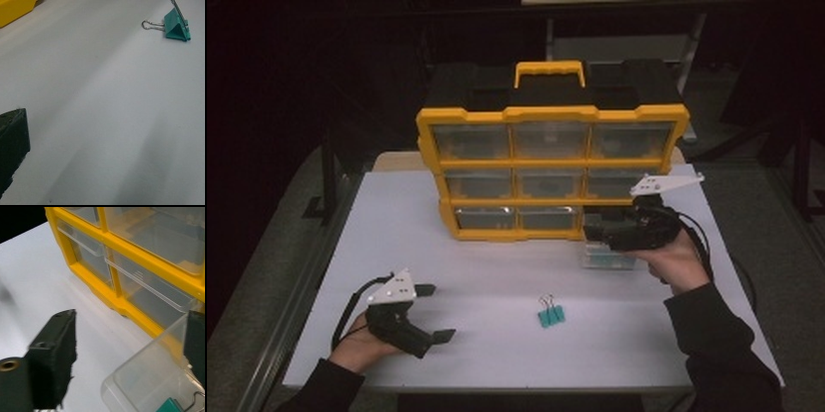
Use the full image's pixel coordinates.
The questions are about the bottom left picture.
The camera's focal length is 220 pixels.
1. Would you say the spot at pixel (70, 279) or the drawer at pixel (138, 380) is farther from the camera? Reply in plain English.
From the camera's viewpoint, the farther of the spot at pixel (70, 279) and the drawer at pixel (138, 380) is the spot at pixel (70, 279).
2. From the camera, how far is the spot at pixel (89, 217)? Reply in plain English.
The distance from the camera to the spot at pixel (89, 217) is 23.5cm.
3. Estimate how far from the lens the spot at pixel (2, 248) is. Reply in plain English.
The spot at pixel (2, 248) has a depth from the camera of 52.0cm.
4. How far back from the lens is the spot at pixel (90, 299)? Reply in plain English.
In camera coordinates, the spot at pixel (90, 299) has a depth of 34.0cm.
